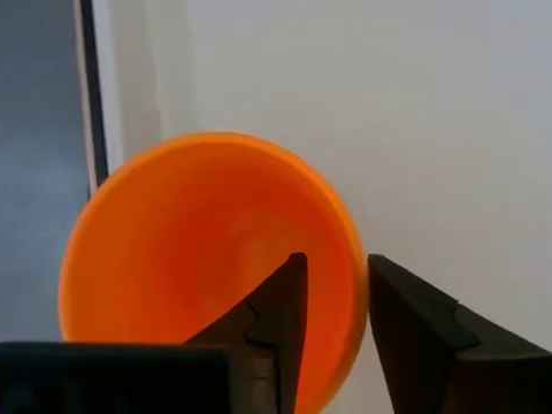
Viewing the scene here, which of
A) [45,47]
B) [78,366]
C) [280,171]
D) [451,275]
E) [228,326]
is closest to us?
[78,366]

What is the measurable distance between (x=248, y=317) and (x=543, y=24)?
212 mm

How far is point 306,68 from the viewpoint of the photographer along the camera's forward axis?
19.7 centimetres

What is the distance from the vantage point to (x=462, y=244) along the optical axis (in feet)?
0.561

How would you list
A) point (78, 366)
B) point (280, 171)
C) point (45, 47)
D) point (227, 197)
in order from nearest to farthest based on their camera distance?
point (78, 366)
point (280, 171)
point (227, 197)
point (45, 47)

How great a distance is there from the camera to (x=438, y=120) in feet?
0.597

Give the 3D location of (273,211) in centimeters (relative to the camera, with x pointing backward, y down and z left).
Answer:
(-14.4, 0.2, 0.1)

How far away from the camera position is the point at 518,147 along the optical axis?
174 millimetres

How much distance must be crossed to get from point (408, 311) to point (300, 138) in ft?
0.432

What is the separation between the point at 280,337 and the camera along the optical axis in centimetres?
6.4

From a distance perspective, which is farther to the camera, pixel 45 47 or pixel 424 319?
pixel 45 47

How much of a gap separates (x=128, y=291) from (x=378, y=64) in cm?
15.9

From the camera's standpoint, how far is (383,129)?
0.186 metres

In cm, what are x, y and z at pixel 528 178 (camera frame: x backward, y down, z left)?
(-17.1, -1.3, -12.0)

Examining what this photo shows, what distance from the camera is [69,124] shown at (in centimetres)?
21.7

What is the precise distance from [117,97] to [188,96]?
0.036 m

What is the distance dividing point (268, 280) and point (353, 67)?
0.145 m

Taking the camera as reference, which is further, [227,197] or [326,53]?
[326,53]

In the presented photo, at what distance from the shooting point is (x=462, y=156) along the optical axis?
17.7cm

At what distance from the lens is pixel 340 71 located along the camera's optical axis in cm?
19.4

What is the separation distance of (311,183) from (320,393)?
0.052 m

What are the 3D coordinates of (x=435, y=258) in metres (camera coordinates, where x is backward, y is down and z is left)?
(-0.172, 0.024, -0.075)

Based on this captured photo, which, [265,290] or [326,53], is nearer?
[265,290]
